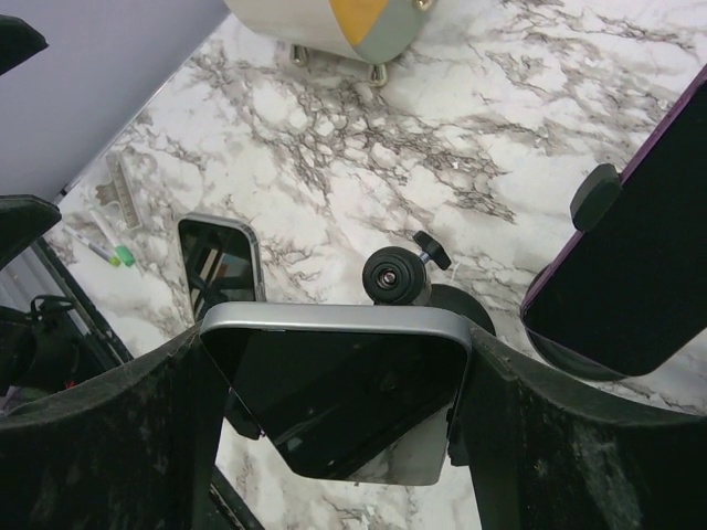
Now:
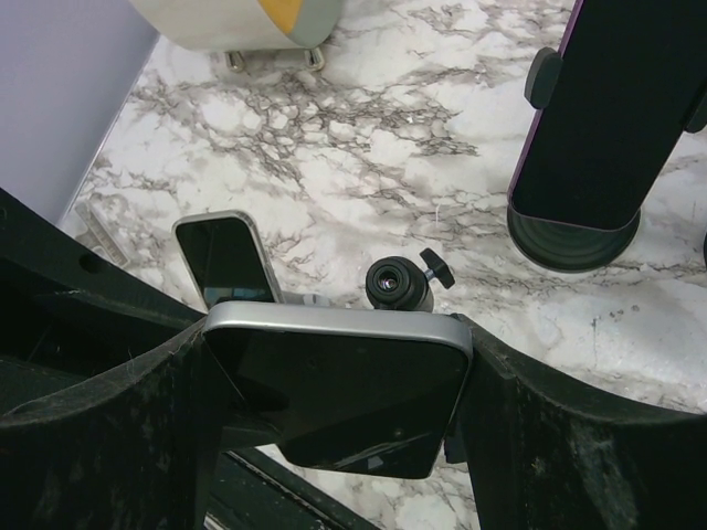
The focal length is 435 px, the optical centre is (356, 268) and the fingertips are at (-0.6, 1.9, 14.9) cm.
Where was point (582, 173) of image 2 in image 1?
[610, 310]
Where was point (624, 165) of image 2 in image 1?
[659, 316]
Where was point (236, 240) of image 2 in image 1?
[235, 251]
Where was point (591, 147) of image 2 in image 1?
[628, 286]
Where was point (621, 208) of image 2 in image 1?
[642, 358]
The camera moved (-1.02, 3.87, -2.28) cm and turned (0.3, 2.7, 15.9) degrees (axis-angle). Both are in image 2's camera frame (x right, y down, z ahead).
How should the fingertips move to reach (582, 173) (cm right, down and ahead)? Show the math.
Same point in image 1: (610, 310)
Lens distortion: small
With the camera's turn undone = (610, 310) rotated by (-0.3, -2.7, -15.9) degrees = (585, 245)
Shift in y = 245 - 173 = 72 px
Pixels from centre = 245 - 268 = -23 px
Depth = (focal length * move down - pixels from centre * move ahead) / shift = (435 * 3.87 - (-23) * (-2.28)) / 72 = (1683.45 - 52.44) / 72 = 1631.01 / 72 = 22.7 cm
Right of the camera: about 12.0 cm
Down from the camera: about -5.0 cm
From the fingertips = (right, down, depth) - fingertips = (12.0, -5.0, 22.7) - (-0.6, 1.9, 14.9) = (12.6, -6.9, 7.8) cm
Would closing now pinch that exact spot? no
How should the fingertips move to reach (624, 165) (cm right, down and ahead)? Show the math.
Same point in image 1: (659, 316)
Lens distortion: small
With the camera's turn undone = (659, 316) rotated by (-0.3, -2.7, -15.9) degrees = (632, 237)
Shift in y = 237 - 165 = 72 px
Pixels from centre = 237 - 268 = -31 px
Depth = (focal length * move down - pixels from centre * move ahead) / shift = (435 * 3.87 - (-31) * (-2.28)) / 72 = (1683.45 - 70.68) / 72 = 1612.77 / 72 = 22.4 cm
Right of the camera: about 14.0 cm
Down from the camera: about -5.4 cm
From the fingertips = (right, down, depth) - fingertips = (14.0, -5.4, 22.4) - (-0.6, 1.9, 14.9) = (14.6, -7.3, 7.5) cm
Would closing now pinch that exact spot? no
